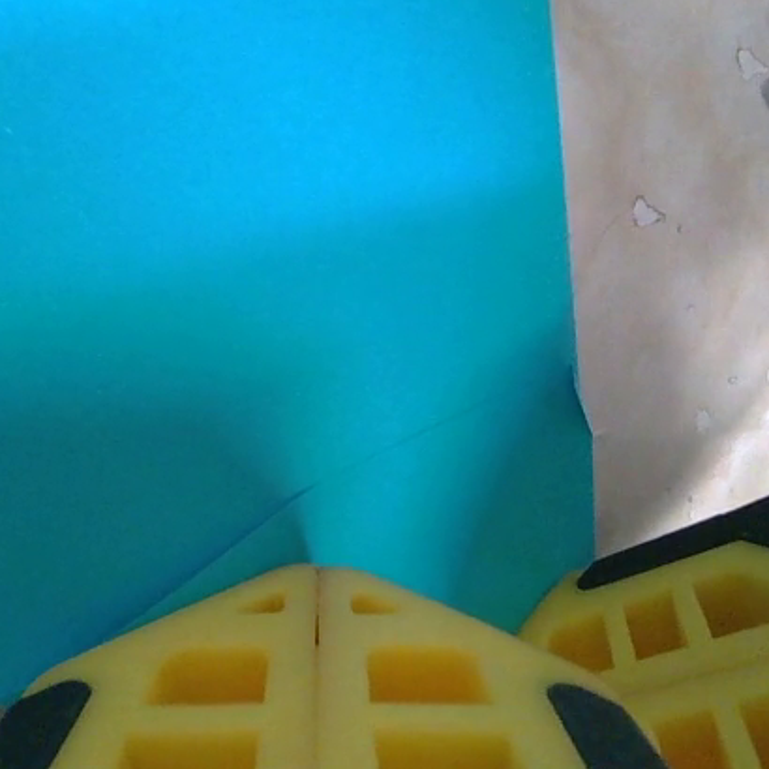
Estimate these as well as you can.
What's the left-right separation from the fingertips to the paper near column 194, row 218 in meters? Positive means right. -0.013
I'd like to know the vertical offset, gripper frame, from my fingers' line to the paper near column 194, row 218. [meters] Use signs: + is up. 0.048
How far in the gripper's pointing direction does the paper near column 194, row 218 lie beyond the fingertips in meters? 0.008
